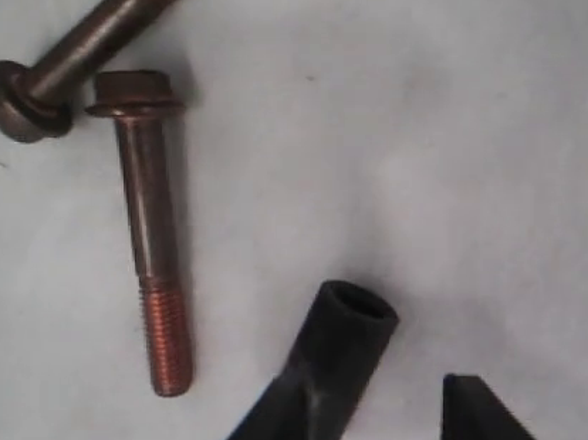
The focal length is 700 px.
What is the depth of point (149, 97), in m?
0.15
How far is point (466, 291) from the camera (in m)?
0.14
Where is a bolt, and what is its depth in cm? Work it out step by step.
Pixel: (137, 100)
Opposite edges: (126, 72), (190, 337)
Apparent span = √((190 − 126)² + (337 − 72)²) = 273 px
True span ≈ 6.1 cm
Distance = focal length × true span ÷ apparent span = 700 × 6.1 ÷ 273 = 15.6 cm
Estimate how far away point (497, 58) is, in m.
0.14
